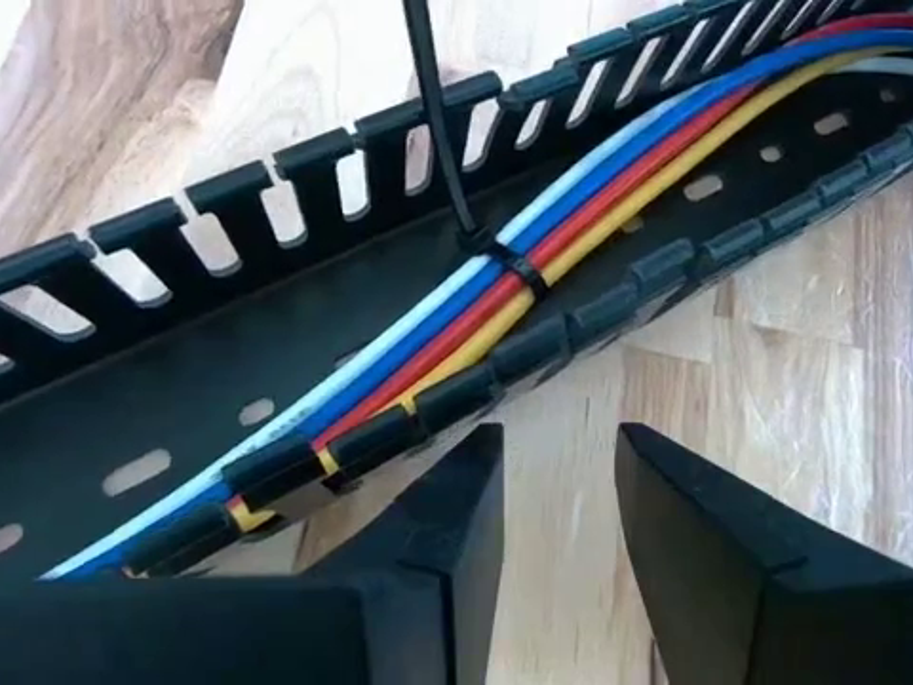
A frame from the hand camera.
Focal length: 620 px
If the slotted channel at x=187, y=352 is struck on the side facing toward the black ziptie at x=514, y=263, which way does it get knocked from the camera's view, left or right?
Left.
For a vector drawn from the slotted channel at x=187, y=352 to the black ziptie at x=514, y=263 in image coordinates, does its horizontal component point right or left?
Right.
